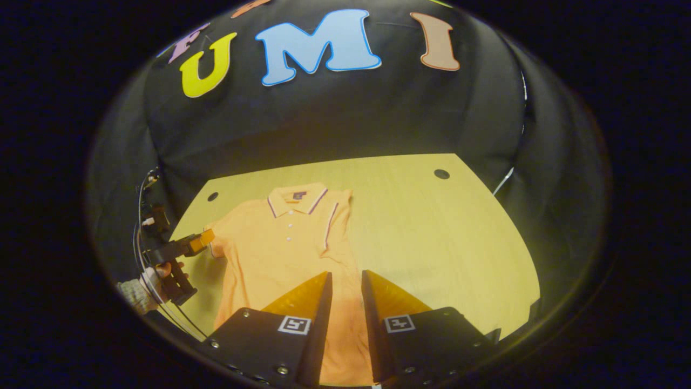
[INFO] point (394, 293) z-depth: 10.2 centimeters
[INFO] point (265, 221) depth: 41.9 centimeters
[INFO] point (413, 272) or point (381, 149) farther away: point (381, 149)
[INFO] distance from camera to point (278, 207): 45.1 centimeters
